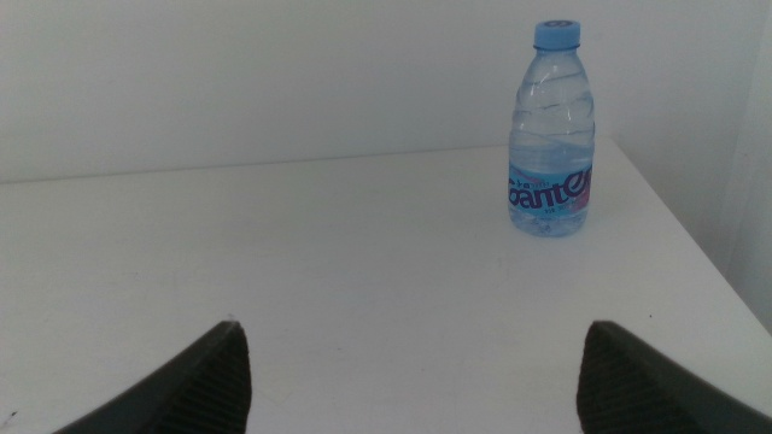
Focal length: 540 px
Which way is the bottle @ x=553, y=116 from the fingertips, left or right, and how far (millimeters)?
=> 115 millimeters to the right
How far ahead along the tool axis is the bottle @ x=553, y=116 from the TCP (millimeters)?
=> 303 millimeters
